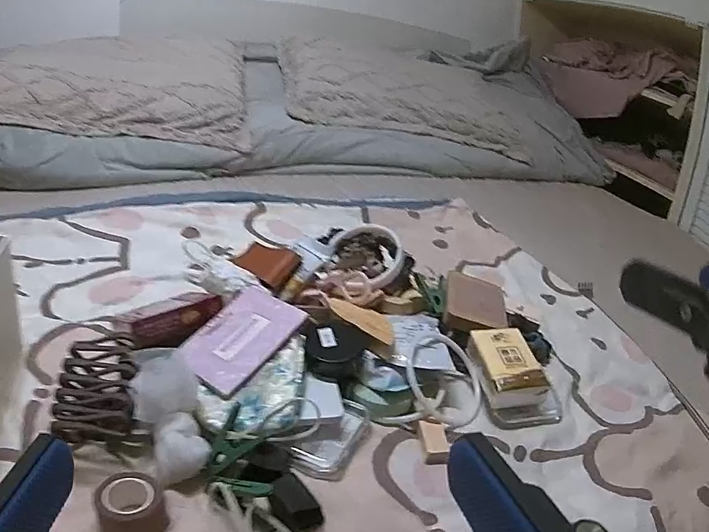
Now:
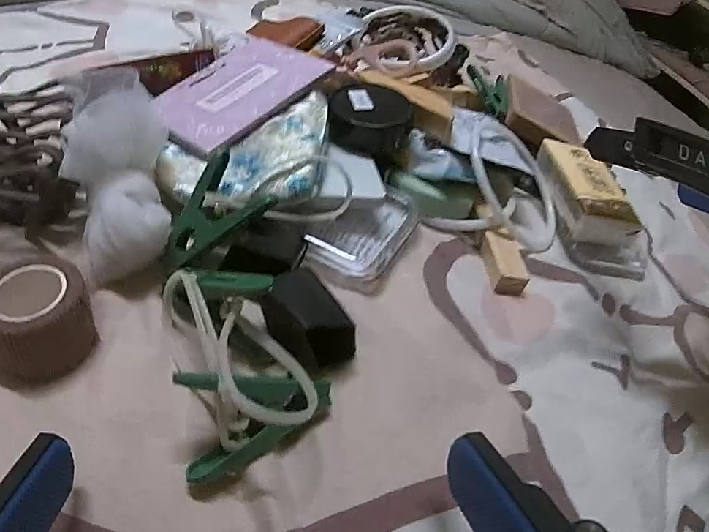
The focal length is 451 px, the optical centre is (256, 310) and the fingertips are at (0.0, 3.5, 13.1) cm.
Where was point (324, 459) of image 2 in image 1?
out of view
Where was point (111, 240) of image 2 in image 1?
[173, 461]
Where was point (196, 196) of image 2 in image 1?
[223, 432]
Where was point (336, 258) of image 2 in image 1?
[311, 460]
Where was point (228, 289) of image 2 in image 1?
[246, 492]
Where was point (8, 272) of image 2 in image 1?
[111, 481]
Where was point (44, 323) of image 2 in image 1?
[143, 515]
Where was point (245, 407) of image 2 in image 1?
out of view
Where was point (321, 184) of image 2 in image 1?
[300, 414]
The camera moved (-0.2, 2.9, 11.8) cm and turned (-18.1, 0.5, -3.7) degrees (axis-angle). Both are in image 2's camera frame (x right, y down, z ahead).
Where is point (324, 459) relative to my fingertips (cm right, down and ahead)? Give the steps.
Same point in image 1: out of view, so can't triangulate
Estimated depth ~ 13.1 cm
Right of the camera ~ 2.1 cm
Down from the camera ~ 4.6 cm
Offset = (right, down, depth) - fingertips = (2.1, 4.6, 13.1) - (0.0, 3.5, 13.1) = (2.1, 1.1, 0.0) cm
If I closed now, would that point be between the fingertips? maybe
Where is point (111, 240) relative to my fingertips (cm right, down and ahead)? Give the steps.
Same point in image 1: (173, 461)
Lens distortion: too large to triangulate
Estimated depth ~ 15.9 cm
Right of the camera ~ -5.3 cm
Down from the camera ~ -2.6 cm
Offset = (right, down, depth) - fingertips = (-5.3, -2.6, 15.9) - (0.0, 3.5, 13.1) = (-5.3, -6.1, 2.8) cm
If I closed now, would that point be between the fingertips? no
